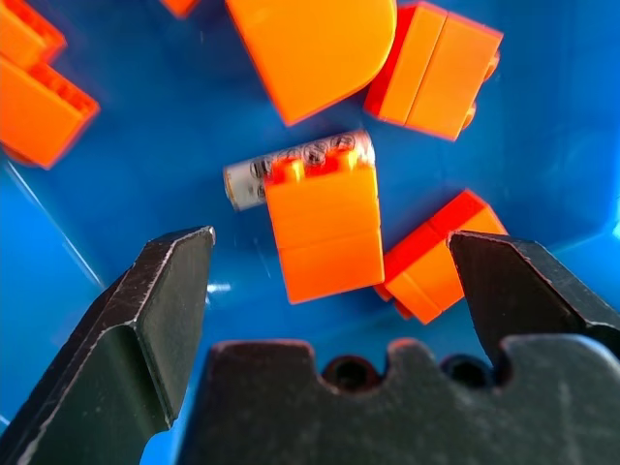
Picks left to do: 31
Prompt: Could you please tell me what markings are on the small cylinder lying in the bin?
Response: It has dark printed markings on a pale, whitish surface.

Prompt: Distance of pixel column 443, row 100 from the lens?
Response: Depth: 10.8 centimetres.

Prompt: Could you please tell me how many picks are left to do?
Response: There are 31 picks left to do.

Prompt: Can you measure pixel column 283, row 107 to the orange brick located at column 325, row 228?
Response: My estimate is 3.8 centimetres.

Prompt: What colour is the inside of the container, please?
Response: Bright blue

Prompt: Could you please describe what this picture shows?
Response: A dark gripper is positioned above a bin holding several toy building bricks and a small cylindrical object that looks like a battery.

